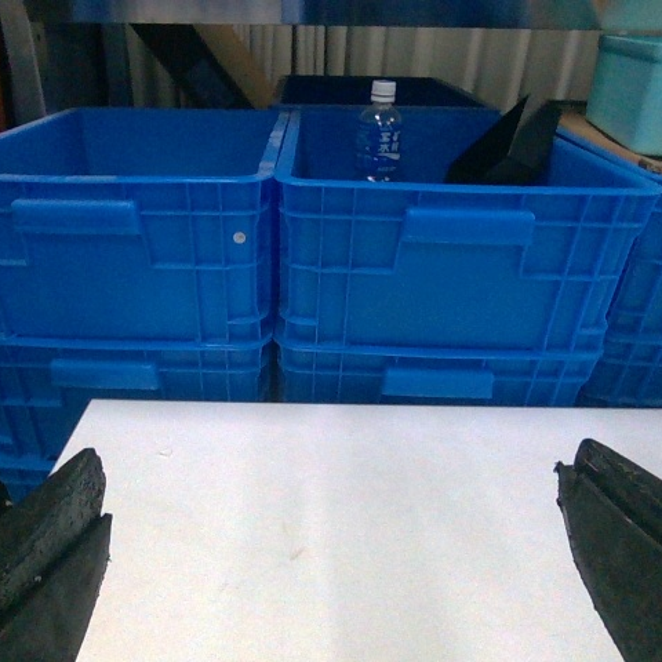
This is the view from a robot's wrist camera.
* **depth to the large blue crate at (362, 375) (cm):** 53.9
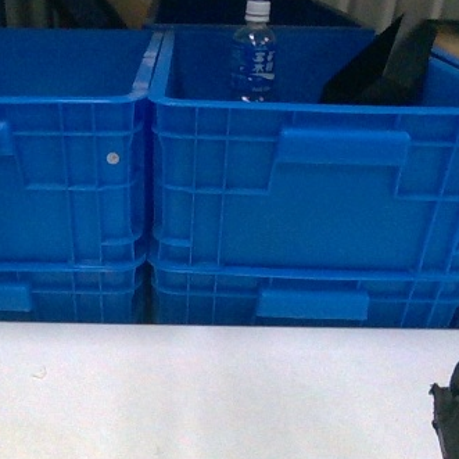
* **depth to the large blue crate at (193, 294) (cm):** 53.9
